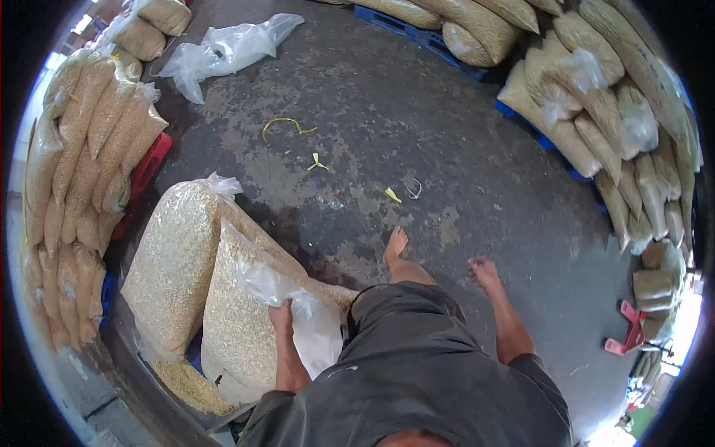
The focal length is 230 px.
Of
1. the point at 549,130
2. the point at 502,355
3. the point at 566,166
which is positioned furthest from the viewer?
the point at 566,166

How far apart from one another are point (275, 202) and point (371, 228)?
611 mm

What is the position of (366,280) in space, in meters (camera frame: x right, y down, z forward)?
(0.039, 0.328, 1.327)

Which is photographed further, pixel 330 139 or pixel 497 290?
pixel 330 139

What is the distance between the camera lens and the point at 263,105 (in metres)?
1.359

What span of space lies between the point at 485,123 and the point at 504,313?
1428 millimetres

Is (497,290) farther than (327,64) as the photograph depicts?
No

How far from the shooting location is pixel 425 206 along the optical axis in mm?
1331

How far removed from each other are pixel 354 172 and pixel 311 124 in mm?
426

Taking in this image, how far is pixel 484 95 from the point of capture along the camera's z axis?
52.18 inches

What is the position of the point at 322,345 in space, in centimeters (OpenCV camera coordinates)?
(-11.8, 38.7, 65.8)

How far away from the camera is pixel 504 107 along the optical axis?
1334mm

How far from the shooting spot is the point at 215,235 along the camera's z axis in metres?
0.802

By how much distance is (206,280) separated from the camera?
0.833 metres

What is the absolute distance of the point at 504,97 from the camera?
1072 millimetres

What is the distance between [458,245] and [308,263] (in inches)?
36.36

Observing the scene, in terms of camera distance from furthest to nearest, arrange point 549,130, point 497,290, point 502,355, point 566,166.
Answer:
point 566,166 > point 549,130 > point 497,290 > point 502,355

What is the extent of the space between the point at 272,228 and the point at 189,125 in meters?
1.201

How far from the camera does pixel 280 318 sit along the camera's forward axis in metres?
0.586

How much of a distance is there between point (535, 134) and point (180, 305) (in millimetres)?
2552

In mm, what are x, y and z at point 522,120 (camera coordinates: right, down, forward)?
(1285, -816, 1335)

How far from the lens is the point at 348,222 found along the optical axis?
1.342 metres
